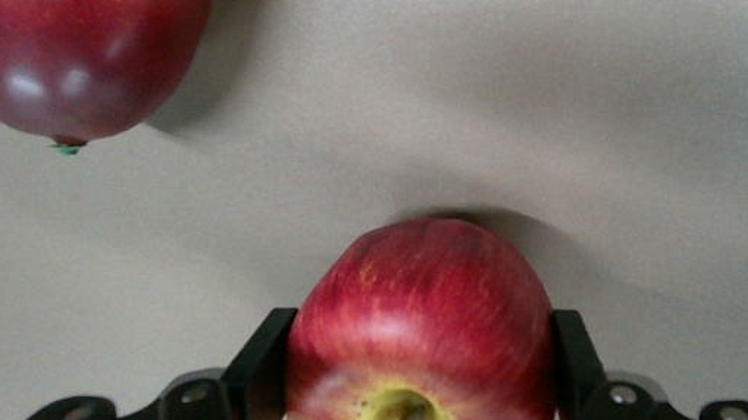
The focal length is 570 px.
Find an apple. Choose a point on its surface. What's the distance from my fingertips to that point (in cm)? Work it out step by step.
Where the fingertips would meet: at (424, 352), depth ~ 16.4 cm
Apple: at (421, 351), depth ~ 12.5 cm
Forward = object depth - fingertip depth = 12.5 - 16.4 = -3.9 cm
Right of the fingertips ~ 0.2 cm
Down from the fingertips ~ -1.5 cm
Distance = sqrt(forward**2 + right**2 + down**2) = sqrt((-3.9)**2 + 0.2**2 + (-1.5)**2) = 4.2 cm
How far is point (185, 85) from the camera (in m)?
0.183
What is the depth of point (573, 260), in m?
0.177
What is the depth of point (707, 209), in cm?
16.5
